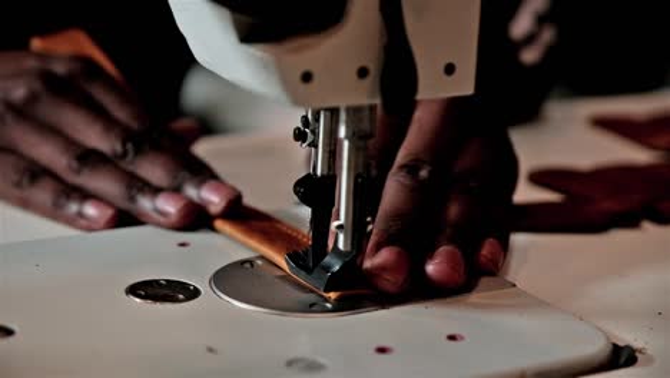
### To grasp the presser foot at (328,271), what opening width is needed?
1.4 centimeters

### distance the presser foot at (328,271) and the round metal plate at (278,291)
1.9 centimeters

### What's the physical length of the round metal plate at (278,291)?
5.4 centimeters

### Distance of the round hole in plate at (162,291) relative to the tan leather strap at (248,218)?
7.7 centimeters

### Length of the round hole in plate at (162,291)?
2.3 centimeters

